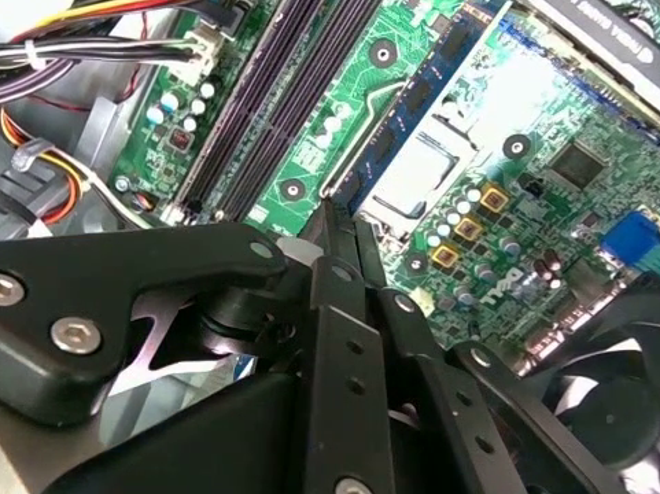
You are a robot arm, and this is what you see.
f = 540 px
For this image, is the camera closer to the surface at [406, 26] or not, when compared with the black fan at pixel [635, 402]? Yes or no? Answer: no
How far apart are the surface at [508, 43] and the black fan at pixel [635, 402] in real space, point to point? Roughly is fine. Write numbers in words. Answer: fifteen centimetres
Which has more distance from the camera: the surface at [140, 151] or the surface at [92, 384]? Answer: the surface at [140, 151]
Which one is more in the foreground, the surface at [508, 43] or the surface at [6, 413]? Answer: the surface at [6, 413]
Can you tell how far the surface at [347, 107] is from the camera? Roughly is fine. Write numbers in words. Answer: twenty-five centimetres
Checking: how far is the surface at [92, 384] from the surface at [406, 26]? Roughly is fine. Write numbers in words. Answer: twenty-one centimetres
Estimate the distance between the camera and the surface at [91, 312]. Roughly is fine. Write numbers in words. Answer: eight centimetres
